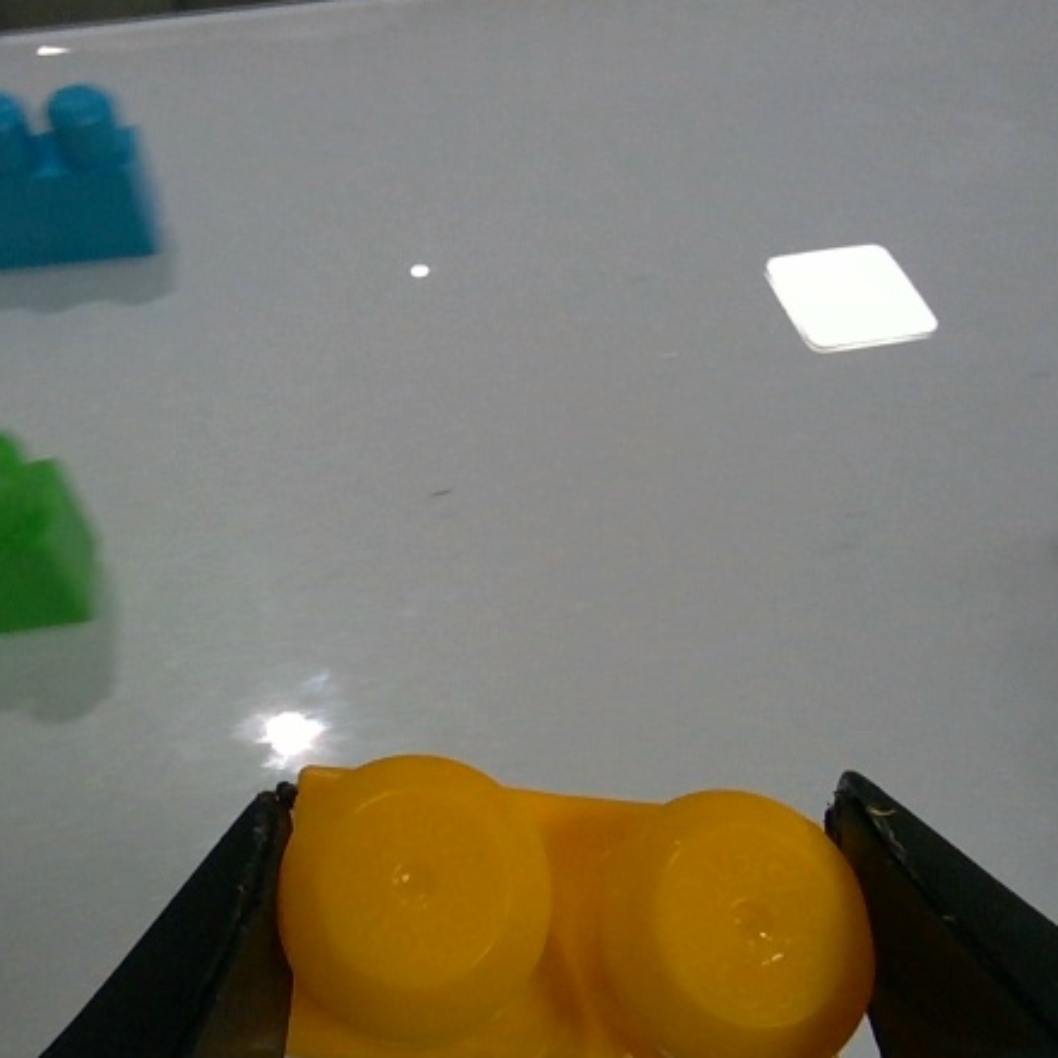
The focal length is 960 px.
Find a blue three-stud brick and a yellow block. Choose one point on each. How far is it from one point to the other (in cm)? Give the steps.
Blue three-stud brick: pixel (8, 193), depth: about 35.5 cm
Yellow block: pixel (479, 926), depth: about 8.4 cm
Offset in the image plane: about 24.1 cm
Depth offset = 35.5 - 8.4 = 27.1 cm
Straight-line distance = sqrt(offset in the image plane^2 + depth offset^2) = sqrt(24.1^2 + 27.1^2) = 36.3 cm
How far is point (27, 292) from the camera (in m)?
0.372
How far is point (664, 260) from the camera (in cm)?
38.3
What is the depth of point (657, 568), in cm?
29.5
